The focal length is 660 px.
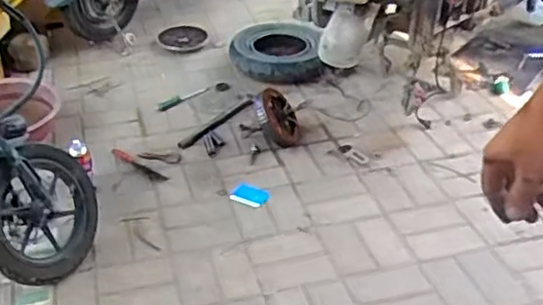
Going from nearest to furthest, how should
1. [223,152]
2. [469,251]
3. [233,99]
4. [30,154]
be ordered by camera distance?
1. [30,154]
2. [469,251]
3. [223,152]
4. [233,99]

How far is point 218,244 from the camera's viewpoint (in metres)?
1.739

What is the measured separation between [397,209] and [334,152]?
1.065ft

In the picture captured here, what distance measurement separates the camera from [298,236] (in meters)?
1.774

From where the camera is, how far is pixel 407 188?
6.339 ft

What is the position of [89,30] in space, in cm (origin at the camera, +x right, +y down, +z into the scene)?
(-75.5, -50.5, 268.8)

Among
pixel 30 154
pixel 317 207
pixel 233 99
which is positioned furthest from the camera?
pixel 233 99

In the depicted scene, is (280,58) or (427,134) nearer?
(427,134)

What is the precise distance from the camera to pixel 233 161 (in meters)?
2.075

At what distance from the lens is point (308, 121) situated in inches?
83.88

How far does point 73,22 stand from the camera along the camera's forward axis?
8.501 feet

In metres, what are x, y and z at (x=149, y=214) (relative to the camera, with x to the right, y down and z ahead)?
(-0.343, 0.176, 1.850)

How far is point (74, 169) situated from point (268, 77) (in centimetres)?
93.4

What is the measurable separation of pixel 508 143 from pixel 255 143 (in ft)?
5.053

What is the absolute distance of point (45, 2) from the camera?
2.442m

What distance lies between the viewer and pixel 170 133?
2.189 meters

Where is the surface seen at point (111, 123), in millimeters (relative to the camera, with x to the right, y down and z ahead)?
(-551, -101, 2249)

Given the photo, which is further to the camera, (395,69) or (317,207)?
(395,69)

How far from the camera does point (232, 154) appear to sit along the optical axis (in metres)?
2.101

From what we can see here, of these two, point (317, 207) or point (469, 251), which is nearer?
point (469, 251)

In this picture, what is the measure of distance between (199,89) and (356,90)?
0.569m

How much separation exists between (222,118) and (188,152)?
196mm

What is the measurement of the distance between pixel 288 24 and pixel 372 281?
1242 mm
